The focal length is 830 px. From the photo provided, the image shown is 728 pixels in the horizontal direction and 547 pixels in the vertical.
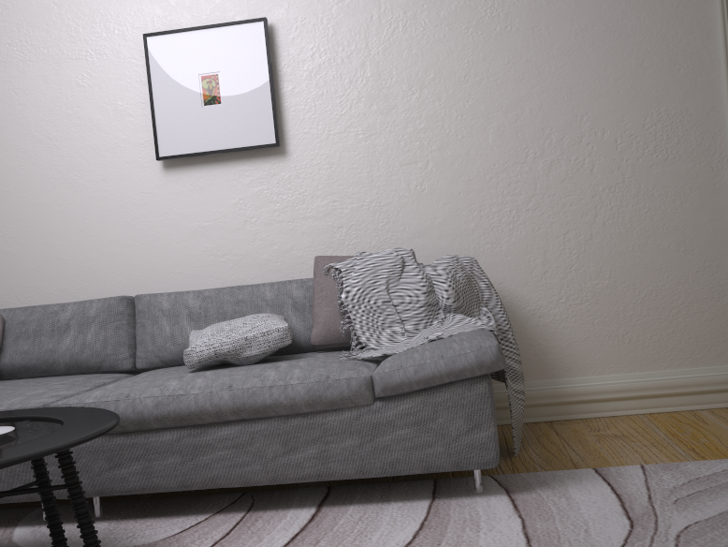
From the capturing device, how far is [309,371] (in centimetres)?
273

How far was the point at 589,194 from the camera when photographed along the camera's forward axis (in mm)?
3651

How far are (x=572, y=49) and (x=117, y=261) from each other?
228 centimetres

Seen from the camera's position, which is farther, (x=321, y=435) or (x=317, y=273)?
(x=317, y=273)

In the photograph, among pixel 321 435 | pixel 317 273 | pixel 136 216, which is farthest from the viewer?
pixel 136 216

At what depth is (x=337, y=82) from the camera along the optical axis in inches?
148

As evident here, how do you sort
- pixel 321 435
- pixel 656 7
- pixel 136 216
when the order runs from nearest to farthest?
pixel 321 435 < pixel 656 7 < pixel 136 216

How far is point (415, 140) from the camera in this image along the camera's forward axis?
373 centimetres

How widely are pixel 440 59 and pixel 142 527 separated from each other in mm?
2313

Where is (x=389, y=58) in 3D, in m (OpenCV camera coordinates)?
(0.11, -0.96, 3.73)

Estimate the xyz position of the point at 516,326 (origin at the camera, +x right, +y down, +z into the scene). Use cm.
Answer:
(68, 24, 370)

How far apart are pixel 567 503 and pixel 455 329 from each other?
81cm

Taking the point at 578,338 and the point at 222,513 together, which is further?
the point at 578,338

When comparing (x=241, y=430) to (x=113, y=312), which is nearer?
(x=241, y=430)

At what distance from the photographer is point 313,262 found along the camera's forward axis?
3.79 m

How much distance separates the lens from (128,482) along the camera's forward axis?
2707mm

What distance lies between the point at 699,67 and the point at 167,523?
2832mm

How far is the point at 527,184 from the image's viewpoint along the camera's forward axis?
3679mm

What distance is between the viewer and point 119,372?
12.0ft

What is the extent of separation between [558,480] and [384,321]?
34.9 inches

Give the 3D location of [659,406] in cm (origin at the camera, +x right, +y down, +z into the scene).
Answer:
(129, 58, 362)

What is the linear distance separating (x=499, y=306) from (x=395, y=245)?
0.60 metres

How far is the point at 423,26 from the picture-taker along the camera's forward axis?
3.71 m
